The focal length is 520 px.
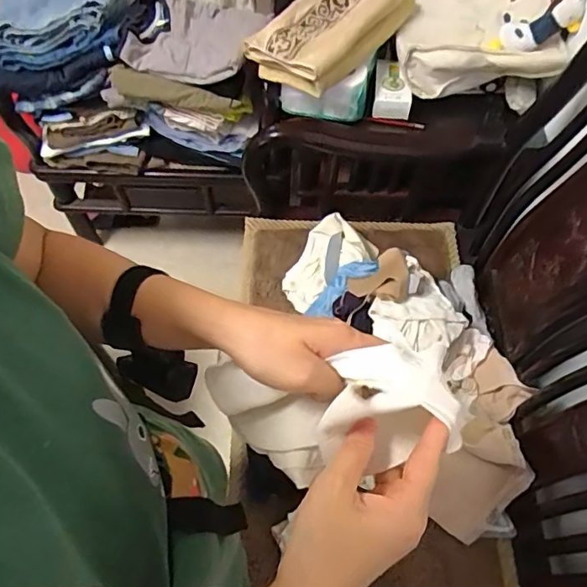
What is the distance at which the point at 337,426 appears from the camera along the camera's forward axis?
1.100ft

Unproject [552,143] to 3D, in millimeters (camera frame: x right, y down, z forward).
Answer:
(507, -294, 1033)

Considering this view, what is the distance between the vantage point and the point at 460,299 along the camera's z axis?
114.9cm

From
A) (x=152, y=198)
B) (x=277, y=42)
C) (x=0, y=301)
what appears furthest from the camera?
(x=152, y=198)

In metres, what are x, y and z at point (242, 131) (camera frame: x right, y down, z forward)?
(-0.126, -0.397, 1.281)

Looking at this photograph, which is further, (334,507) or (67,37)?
(67,37)

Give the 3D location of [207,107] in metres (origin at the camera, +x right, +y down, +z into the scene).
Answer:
(-0.197, -0.423, 1.186)

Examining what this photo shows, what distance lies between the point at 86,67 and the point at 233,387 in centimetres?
105.7

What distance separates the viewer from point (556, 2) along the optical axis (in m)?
1.038

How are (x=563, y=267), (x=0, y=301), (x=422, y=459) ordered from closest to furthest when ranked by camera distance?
(x=0, y=301) → (x=422, y=459) → (x=563, y=267)

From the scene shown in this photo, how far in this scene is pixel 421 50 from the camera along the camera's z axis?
1.079 metres

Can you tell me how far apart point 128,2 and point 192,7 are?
5.99 inches

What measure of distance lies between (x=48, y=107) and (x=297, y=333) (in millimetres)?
1155

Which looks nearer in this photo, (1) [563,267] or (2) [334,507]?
(2) [334,507]

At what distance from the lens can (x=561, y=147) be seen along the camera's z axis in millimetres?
992

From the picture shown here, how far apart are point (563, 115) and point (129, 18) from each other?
3.106 ft

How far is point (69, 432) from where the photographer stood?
0.318 m

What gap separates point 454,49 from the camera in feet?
3.513

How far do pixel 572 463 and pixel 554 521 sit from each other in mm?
141

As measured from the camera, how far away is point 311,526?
30.1cm

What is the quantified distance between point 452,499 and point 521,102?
84.0 centimetres

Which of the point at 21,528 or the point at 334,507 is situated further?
the point at 334,507

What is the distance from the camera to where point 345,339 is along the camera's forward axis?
35.7 cm
